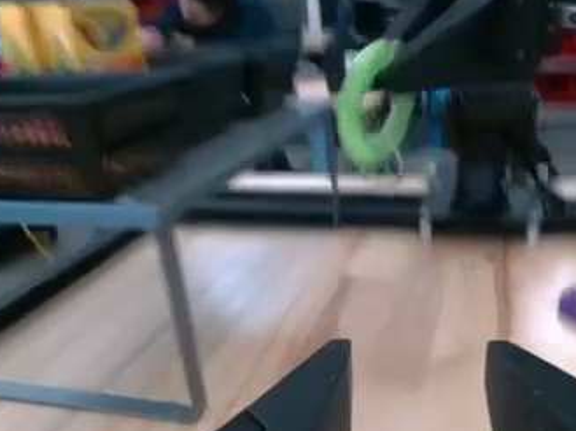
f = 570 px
The distance from the fingertips to the black basket at pixel (60, 137) is 24 cm.
